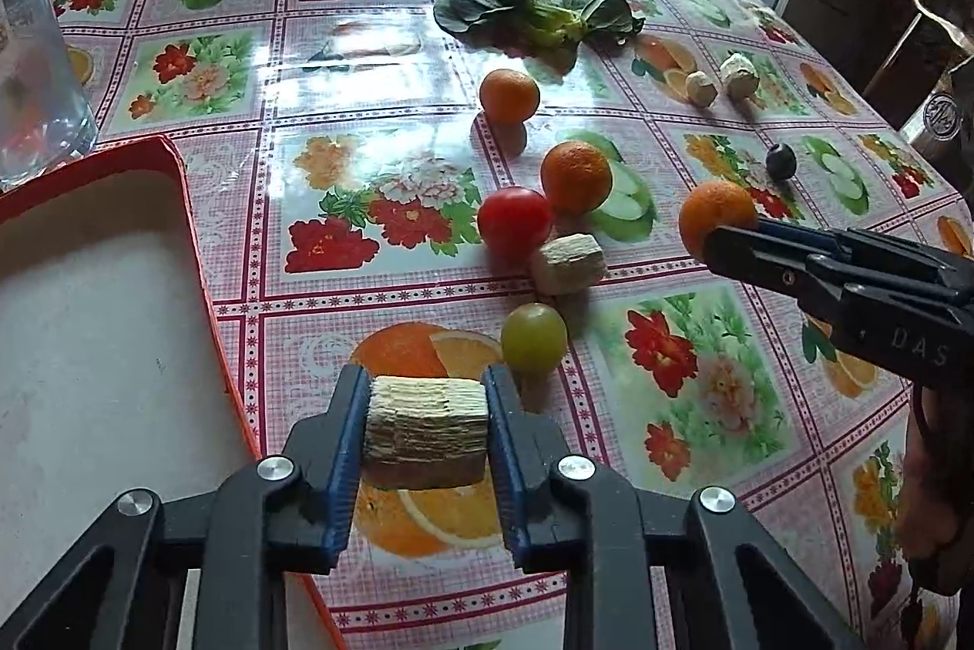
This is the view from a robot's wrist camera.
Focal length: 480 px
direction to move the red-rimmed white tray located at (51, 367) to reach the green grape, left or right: right
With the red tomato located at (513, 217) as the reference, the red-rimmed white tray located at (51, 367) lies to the left in the picture.
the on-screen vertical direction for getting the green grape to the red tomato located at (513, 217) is up
